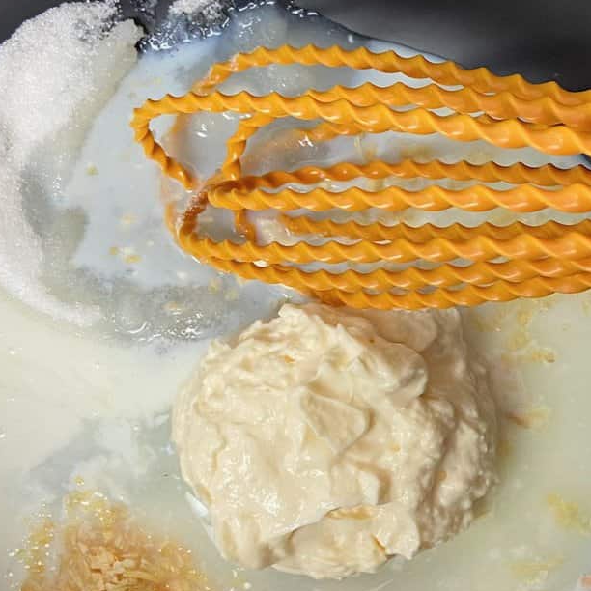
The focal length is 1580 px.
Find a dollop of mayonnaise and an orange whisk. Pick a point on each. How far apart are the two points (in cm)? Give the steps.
Dollop of mayonnaise: at (337, 438), depth: about 36.4 cm
Orange whisk: at (460, 206), depth: about 31.6 cm
Offset in the image plane: about 5.6 cm
Depth offset = 36.4 - 31.6 = 4.8 cm
Total distance = sqrt(offset in the image plane^2 + depth offset^2) = sqrt(5.6^2 + 4.8^2) = 7.4 cm
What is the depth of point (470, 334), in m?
0.404
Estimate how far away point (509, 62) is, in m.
0.413
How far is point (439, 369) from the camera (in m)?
0.386
